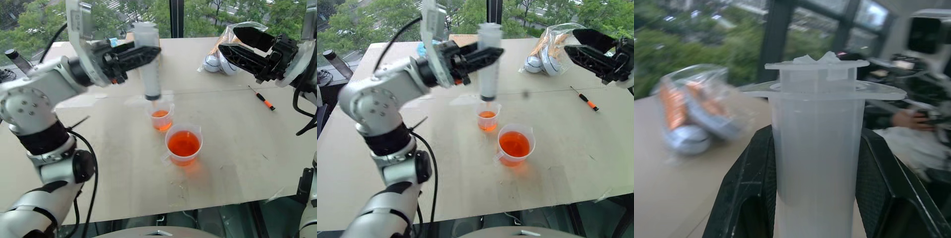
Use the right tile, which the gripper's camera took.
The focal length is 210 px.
### At what distance from the camera does the surface at column 857, row 196 appear in millimetres? Answer in a sentence.
The depth is 84mm.

### At what distance from the camera does the surface at column 770, row 161 appear in millimetres? Answer in a sentence.
The depth is 74mm.

### At what distance from the camera does the barrel at column 815, row 149 appear in millimetres? Answer in a sentence.
The depth is 76mm.

### At what distance from the camera does the surface at column 671, row 28 appear in millimetres? Answer in a sentence.
The depth is 932mm.

### At what distance from the camera does the surface at column 809, row 160 appear in millimetres? Answer in a sentence.
The depth is 78mm.

### At what distance from the camera does the surface at column 685, row 145 appear in millimetres? Answer in a sentence.
The depth is 386mm.

### How far is the surface at column 874, row 143 to the barrel at column 815, row 149 in millimetres? Answer in a sentence.
My estimate is 22mm.

